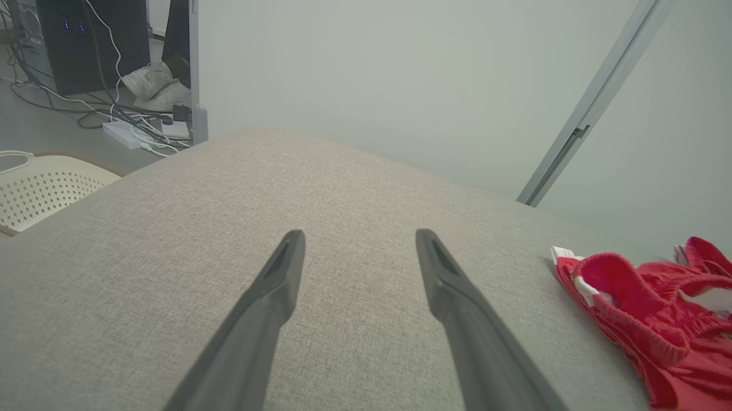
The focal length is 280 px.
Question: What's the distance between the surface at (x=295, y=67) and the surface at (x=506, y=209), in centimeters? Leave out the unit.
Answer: 61.0

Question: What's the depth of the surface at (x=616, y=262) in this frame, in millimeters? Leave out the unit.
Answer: 239

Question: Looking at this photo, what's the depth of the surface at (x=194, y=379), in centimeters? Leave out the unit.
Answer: 5.4

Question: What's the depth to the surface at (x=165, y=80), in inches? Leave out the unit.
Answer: 51.4

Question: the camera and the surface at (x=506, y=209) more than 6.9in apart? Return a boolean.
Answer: true

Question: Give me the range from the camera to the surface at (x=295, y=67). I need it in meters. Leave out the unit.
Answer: 0.706

